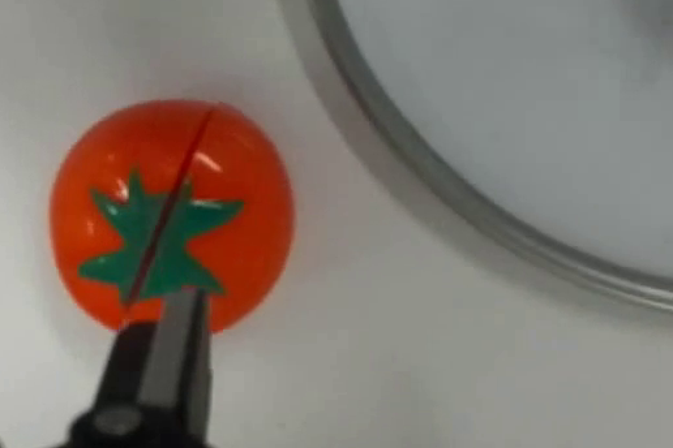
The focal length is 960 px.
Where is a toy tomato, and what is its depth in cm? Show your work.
Pixel: (172, 186)
Edge pixels: (50, 213), (292, 216)
Size in the image = sqrt((292 - 50)^2 + (216 - 213)^2) = 242 px
Real size: about 5.5 cm
Distance from the camera = focal length * real size / size in the image = 960 * 5.5 / 242 = 21.8 cm
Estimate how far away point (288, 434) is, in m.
0.270
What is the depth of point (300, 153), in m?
0.246
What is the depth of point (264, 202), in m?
0.208
